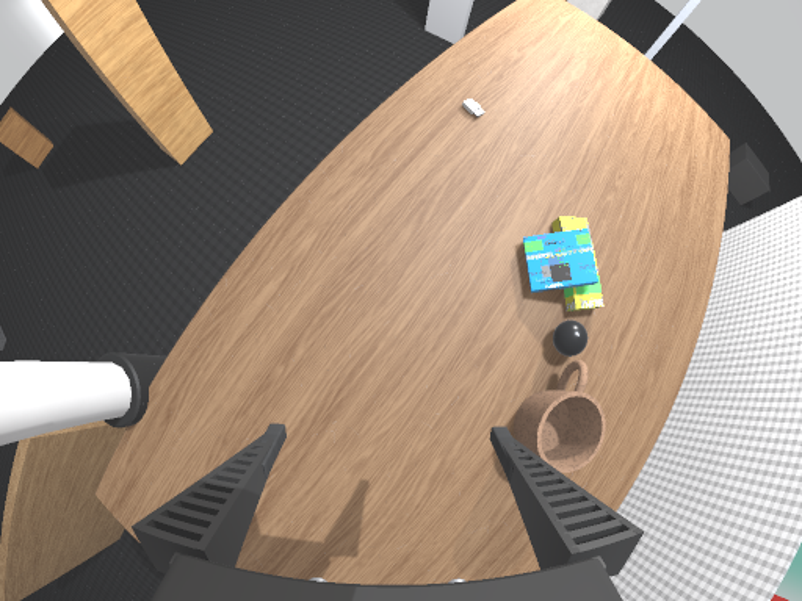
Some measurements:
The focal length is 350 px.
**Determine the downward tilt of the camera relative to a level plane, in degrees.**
79

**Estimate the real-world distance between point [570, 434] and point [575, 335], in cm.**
11

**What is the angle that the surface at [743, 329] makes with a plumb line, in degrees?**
0

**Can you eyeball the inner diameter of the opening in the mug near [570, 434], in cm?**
7

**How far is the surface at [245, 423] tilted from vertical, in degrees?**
90

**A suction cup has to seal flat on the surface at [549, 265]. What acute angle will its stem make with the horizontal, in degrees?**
65

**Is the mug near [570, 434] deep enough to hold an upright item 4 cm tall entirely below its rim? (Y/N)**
Y

